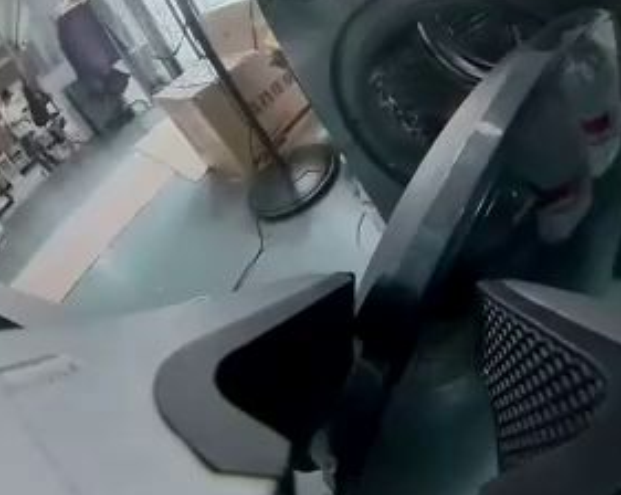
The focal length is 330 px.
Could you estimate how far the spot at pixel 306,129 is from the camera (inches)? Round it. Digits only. 63
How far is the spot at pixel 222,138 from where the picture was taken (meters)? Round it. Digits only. 1.38
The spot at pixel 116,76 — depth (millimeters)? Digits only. 3306
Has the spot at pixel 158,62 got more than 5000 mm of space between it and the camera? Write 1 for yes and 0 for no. 0
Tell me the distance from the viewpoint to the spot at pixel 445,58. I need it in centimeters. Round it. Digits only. 37
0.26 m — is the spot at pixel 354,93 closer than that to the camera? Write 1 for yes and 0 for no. 0
